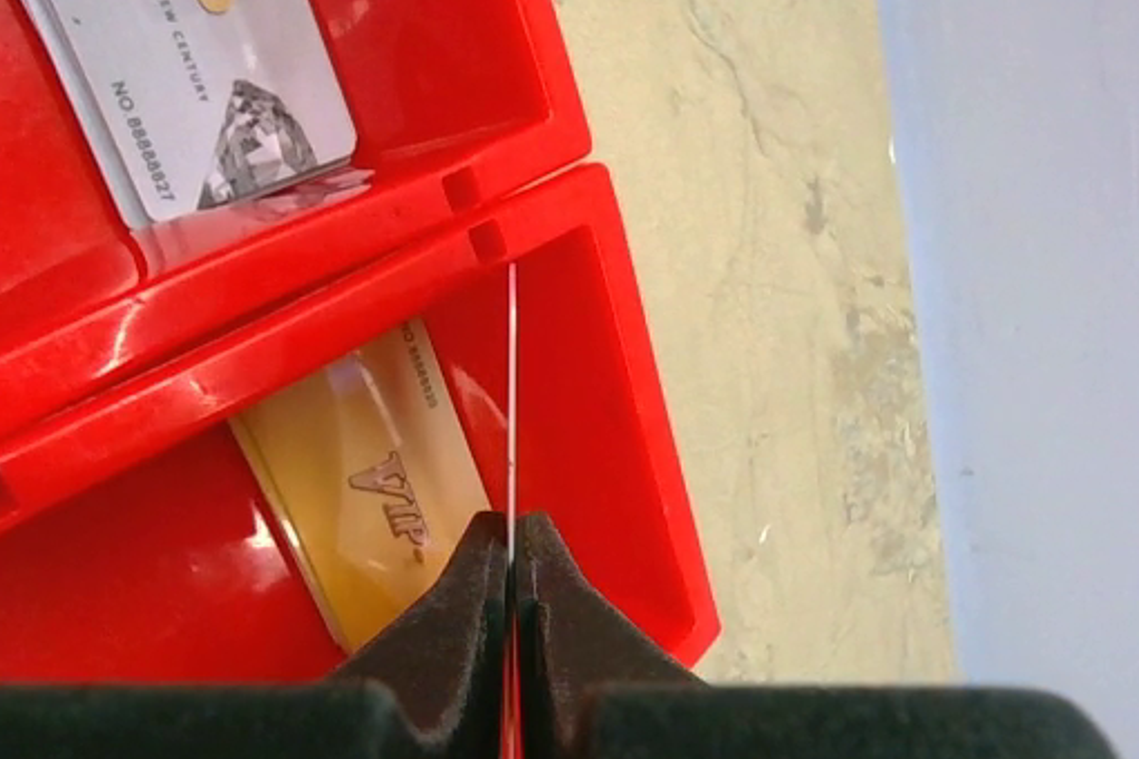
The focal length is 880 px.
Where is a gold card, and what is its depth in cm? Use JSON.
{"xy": [360, 456], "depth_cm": 22.1}
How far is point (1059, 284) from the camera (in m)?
0.38
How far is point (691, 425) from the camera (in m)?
0.32
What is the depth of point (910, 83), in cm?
38.5
